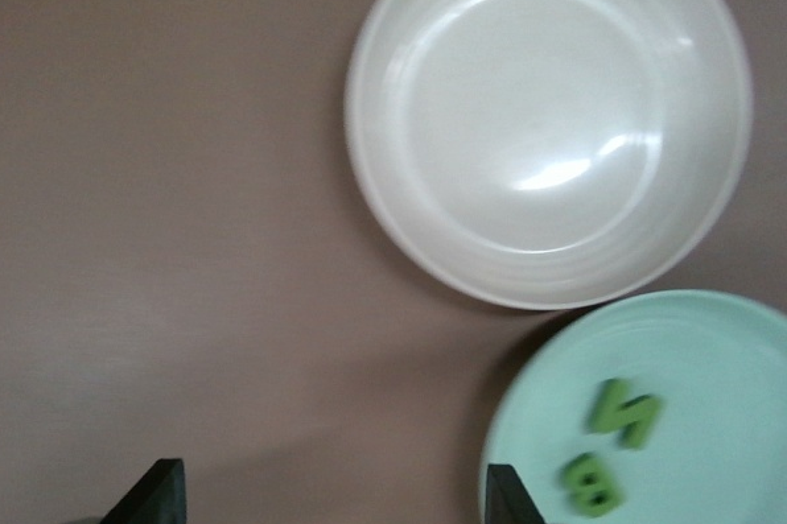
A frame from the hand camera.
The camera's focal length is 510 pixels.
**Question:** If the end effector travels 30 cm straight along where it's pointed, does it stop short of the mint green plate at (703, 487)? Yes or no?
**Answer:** no

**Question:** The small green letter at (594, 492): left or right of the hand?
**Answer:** Right.

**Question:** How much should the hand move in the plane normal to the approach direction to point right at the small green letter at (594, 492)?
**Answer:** 0.131 m right / 0.053 m down.

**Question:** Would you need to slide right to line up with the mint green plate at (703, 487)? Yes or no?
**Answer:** yes

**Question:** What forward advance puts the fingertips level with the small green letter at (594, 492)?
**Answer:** 0.104 m.

